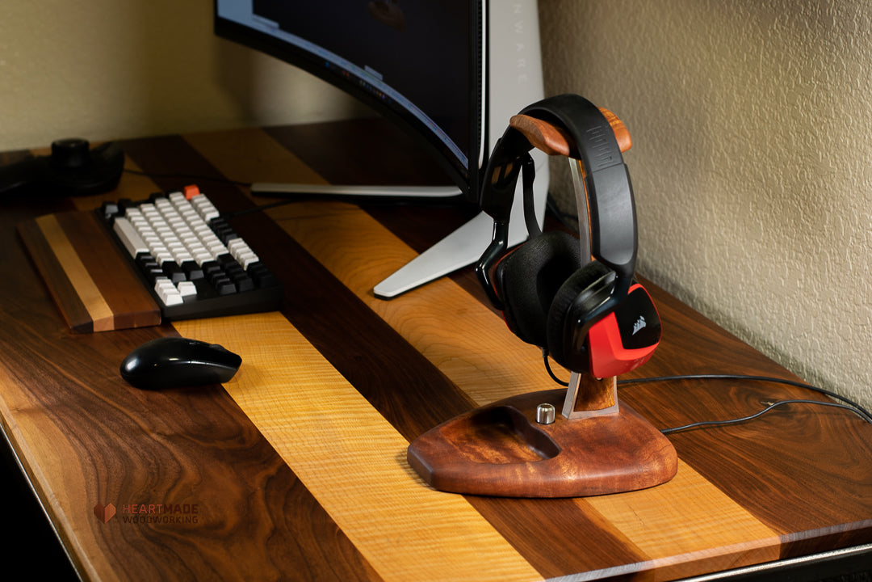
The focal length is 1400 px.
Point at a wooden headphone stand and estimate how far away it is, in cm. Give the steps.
Location: (537, 422)
Endpoints: (537, 495), (602, 111)
Apparent size = √((602 - 537)² + (495 - 111)²) = 389 px
Physical size ≈ 31.8 cm
Depth = focal length × physical size / apparent size = 1400 × 31.8 / 389 = 114.4 cm
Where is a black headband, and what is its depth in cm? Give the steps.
Location: (597, 185)
Endpoints: (521, 110), (633, 272)
Apparent size = √((633 - 521)² + (272 - 110)²) = 197 px
Physical size ≈ 14.7 cm
Depth = focal length × physical size / apparent size = 1400 × 14.7 / 197 = 104.5 cm
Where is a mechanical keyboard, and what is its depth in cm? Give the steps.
Location: (190, 255)
Endpoints: (105, 204), (272, 309)
Apparent size = √((272 - 105)² + (309 - 204)²) = 197 px
Physical size ≈ 20.4 cm
Depth = focal length × physical size / apparent size = 1400 × 20.4 / 197 = 145.0 cm
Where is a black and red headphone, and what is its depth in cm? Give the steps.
Location: (555, 264)
Endpoints: (542, 102), (594, 374)
Apparent size = √((594 - 542)² + (374 - 102)²) = 277 px
Physical size ≈ 21.4 cm
Depth = focal length × physical size / apparent size = 1400 × 21.4 / 277 = 108.2 cm
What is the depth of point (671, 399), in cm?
126.1
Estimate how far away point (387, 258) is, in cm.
152.3
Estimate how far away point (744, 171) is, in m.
1.39
